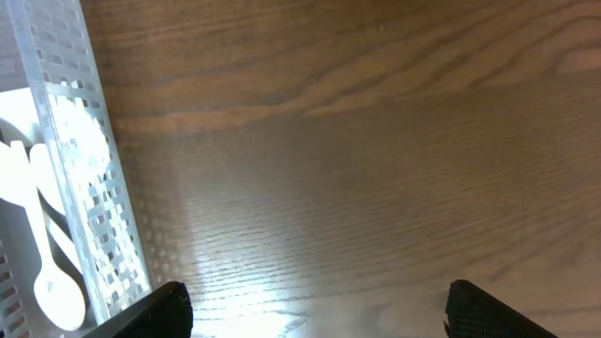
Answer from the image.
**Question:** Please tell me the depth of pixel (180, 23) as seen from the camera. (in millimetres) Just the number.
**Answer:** 290

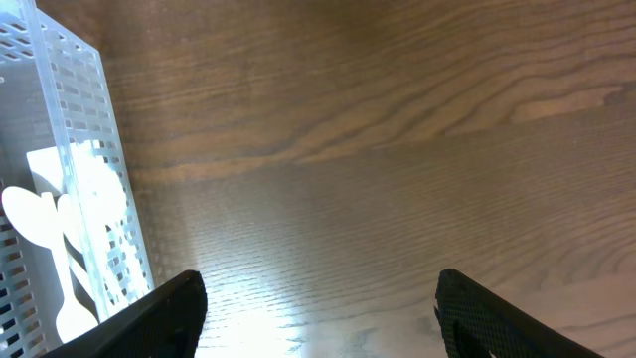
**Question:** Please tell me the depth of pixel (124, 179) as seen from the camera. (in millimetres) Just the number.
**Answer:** 299

